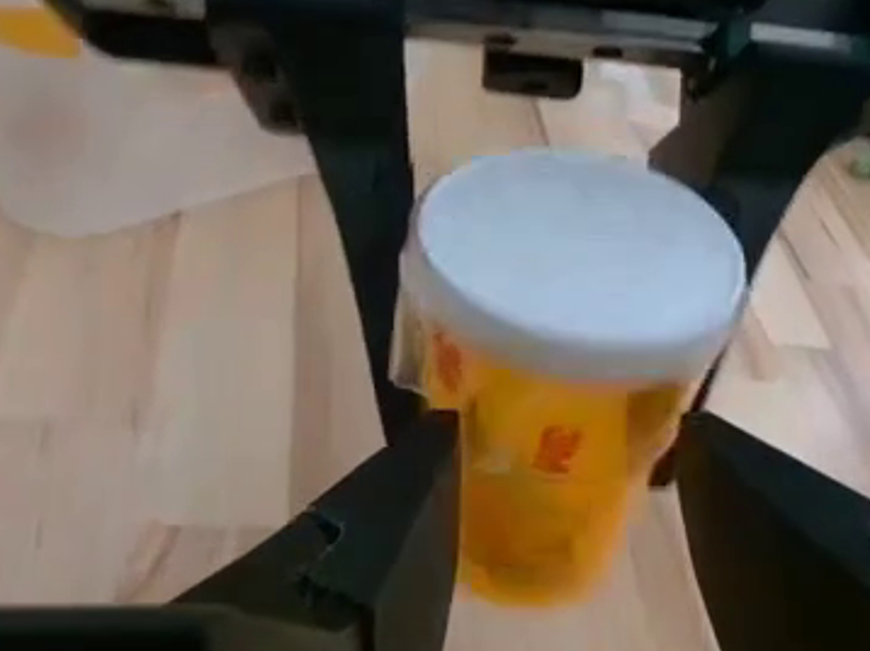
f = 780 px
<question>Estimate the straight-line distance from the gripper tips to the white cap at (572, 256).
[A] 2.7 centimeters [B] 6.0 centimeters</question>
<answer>A</answer>
